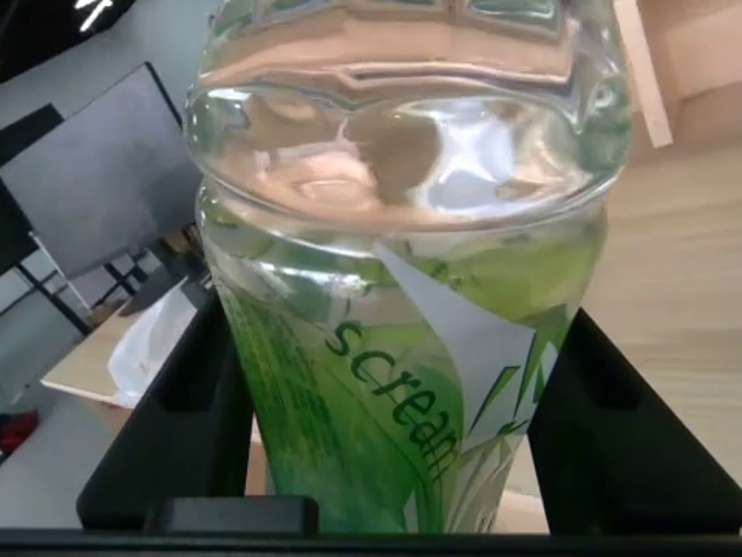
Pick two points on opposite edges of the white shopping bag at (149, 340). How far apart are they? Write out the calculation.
True size ≈ 16.1 cm
Edge pixels: (118, 387), (182, 291)
Apparent size = √((182 - 118)² + (387 - 291)²) = 115 px
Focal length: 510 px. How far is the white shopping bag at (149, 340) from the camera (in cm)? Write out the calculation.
Depth = focal length · true size / apparent size = 510 · 16.1 / 115 = 71.4 cm
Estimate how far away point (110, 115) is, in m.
0.976
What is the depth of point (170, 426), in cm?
7.8
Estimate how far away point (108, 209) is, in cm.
108.9
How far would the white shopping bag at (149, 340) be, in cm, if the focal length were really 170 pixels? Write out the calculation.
Depth = focal length · true size / apparent size = 170 · 16.1 / 115 = 23.8 cm
